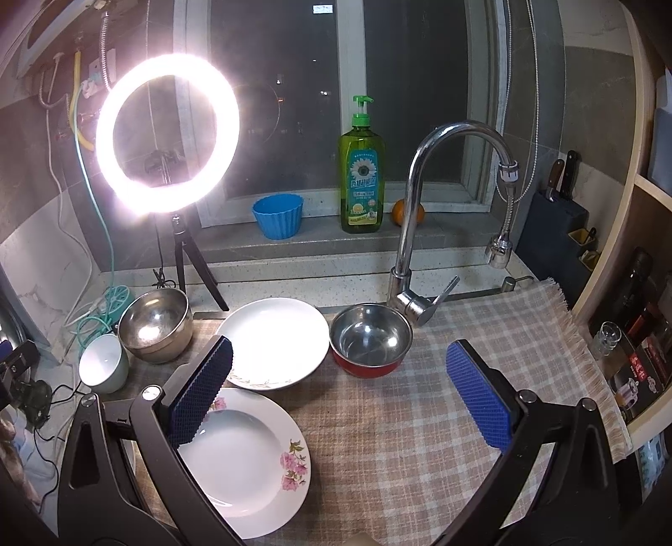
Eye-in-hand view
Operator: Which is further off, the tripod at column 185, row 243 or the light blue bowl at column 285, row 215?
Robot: The light blue bowl lies farther out.
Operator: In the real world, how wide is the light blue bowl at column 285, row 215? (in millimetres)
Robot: Somewhere near 97 mm.
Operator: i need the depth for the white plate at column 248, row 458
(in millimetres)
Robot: Around 233 mm.
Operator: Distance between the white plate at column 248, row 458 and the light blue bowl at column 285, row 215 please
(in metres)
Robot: 0.427 m or so.
